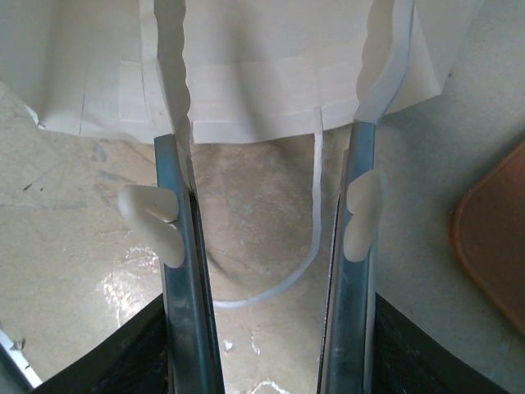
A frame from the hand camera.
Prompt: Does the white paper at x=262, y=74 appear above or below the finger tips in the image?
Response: above

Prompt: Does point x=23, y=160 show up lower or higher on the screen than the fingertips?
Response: higher

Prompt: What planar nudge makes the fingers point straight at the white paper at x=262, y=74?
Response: left 0.003 m and up 0.046 m

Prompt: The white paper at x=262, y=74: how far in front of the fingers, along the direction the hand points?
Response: roughly 0.153 m

